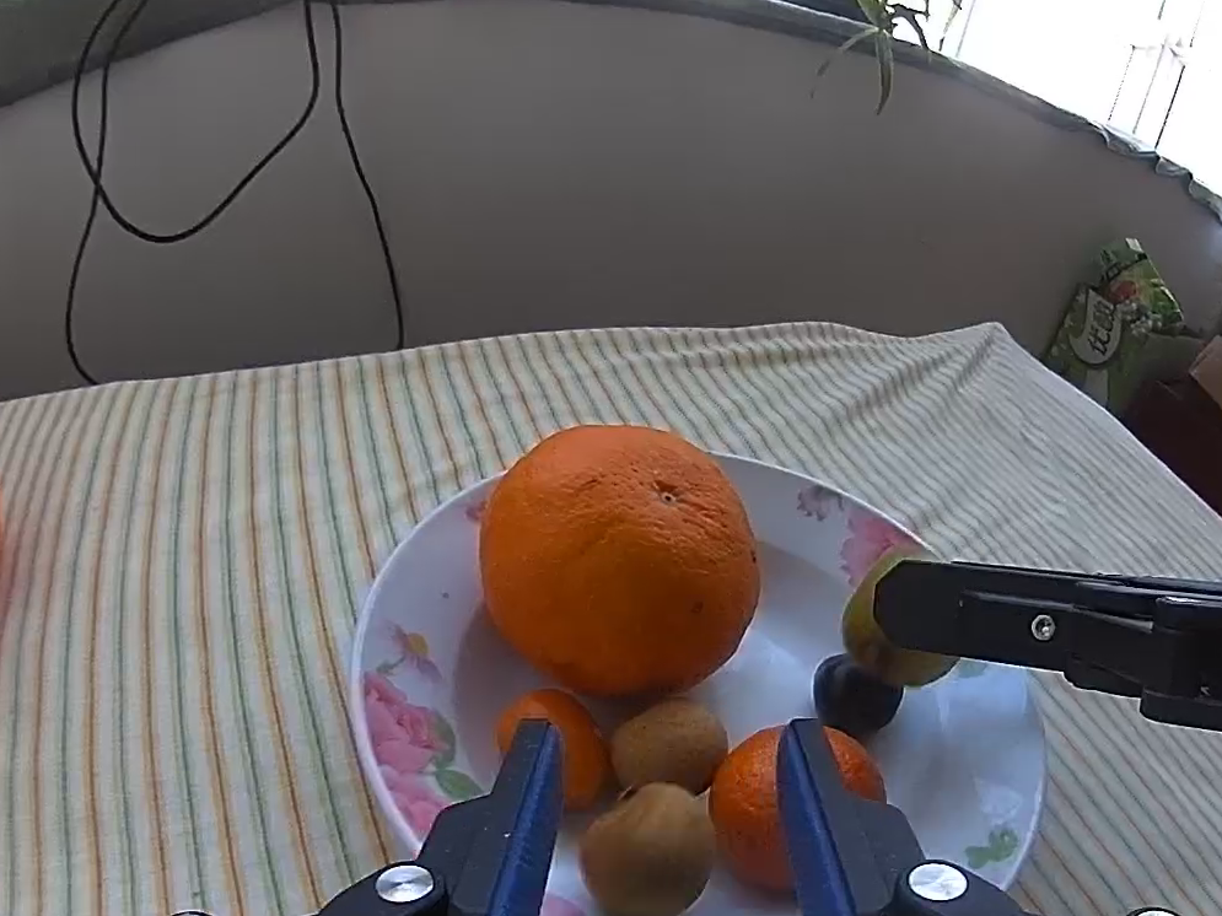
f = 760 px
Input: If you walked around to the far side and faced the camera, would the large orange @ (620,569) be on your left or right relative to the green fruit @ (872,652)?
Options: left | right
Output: right
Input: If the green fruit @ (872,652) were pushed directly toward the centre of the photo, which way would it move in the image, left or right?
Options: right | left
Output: left
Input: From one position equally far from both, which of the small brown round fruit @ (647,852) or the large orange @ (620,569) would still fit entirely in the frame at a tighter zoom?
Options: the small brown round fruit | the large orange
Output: the small brown round fruit
